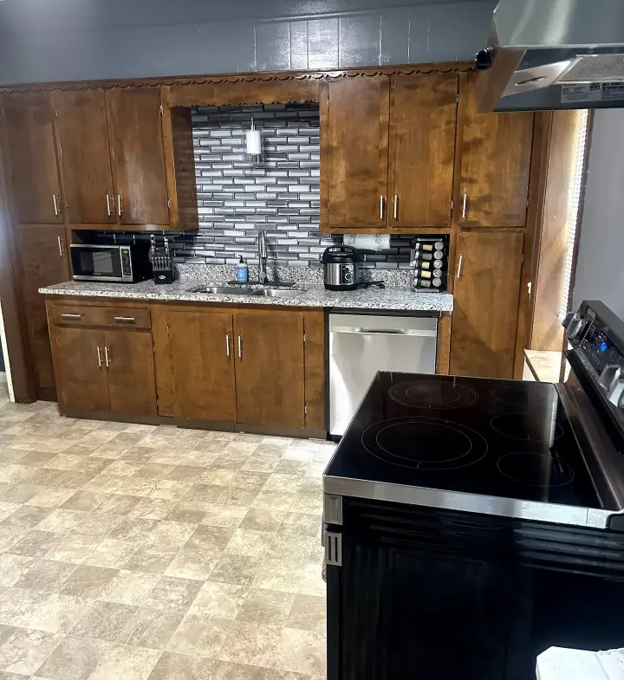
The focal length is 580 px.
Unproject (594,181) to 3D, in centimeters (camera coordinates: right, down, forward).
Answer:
(122, -68, 248)

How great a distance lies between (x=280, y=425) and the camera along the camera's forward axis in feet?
12.3

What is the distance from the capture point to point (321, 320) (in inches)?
138

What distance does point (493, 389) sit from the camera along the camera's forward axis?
196 cm

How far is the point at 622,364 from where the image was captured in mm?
1434

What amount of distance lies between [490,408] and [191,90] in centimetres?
286

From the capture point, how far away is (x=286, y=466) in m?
3.38

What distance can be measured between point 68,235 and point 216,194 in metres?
1.09

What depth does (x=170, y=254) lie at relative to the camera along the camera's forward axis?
4203 millimetres

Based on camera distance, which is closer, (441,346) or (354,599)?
(354,599)

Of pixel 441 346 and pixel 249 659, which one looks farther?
pixel 441 346

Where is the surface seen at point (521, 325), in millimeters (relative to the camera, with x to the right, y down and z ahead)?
(1269, -89, 3486)

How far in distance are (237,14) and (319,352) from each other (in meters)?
2.21

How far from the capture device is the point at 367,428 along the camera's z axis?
166 centimetres

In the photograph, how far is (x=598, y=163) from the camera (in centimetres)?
244

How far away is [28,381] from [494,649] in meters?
4.04

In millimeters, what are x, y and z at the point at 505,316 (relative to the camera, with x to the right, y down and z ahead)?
(1183, -143, 3514)

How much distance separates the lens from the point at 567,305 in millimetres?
3004

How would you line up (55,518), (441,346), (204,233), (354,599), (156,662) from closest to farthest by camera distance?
(354,599)
(156,662)
(55,518)
(441,346)
(204,233)

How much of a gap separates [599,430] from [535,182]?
84.2 inches

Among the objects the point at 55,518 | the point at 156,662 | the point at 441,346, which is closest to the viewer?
the point at 156,662

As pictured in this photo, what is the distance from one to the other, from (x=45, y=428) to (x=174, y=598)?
2.17 meters
